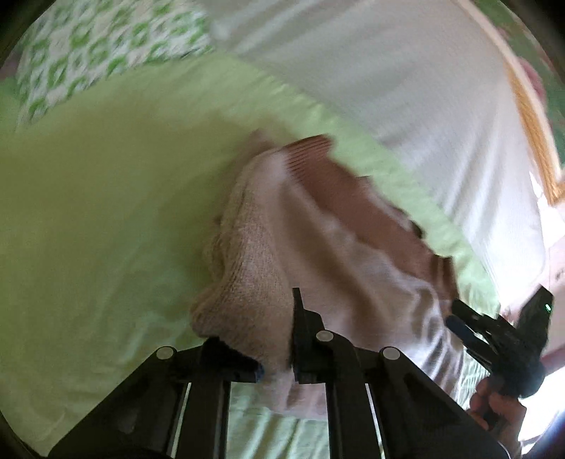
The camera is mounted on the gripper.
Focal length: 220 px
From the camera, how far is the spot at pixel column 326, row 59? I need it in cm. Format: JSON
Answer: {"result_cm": 25.0}
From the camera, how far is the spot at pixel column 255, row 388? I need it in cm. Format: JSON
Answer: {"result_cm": 14.0}
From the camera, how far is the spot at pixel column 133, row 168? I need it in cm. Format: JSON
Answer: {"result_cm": 16.9}
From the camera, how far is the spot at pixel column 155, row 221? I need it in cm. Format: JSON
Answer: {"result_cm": 16.3}
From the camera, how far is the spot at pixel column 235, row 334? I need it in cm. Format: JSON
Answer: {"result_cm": 7.9}
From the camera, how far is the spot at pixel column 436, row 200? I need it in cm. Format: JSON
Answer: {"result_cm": 37.2}
